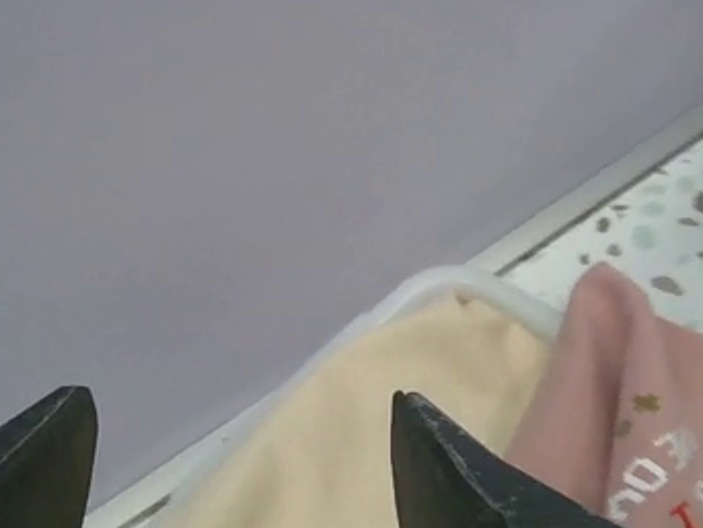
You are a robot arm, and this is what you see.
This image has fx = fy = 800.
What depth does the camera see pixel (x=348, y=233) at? 19.6 inches
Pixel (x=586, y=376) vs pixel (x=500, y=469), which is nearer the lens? pixel (x=500, y=469)
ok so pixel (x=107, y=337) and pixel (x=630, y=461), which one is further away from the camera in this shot pixel (x=107, y=337)
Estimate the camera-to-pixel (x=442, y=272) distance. 17.2 inches
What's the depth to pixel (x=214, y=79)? 14.4 inches
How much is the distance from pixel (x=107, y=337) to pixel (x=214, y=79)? 6.3 inches
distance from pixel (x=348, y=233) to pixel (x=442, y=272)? 3.3 inches
